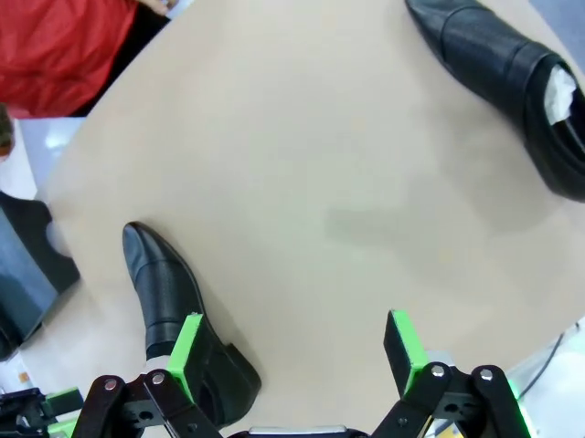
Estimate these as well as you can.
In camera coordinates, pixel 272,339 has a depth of 14.7 in.
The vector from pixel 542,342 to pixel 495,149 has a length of 8.8 in.
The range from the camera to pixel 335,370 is 14.0 in.
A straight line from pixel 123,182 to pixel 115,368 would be 12.4 in long.
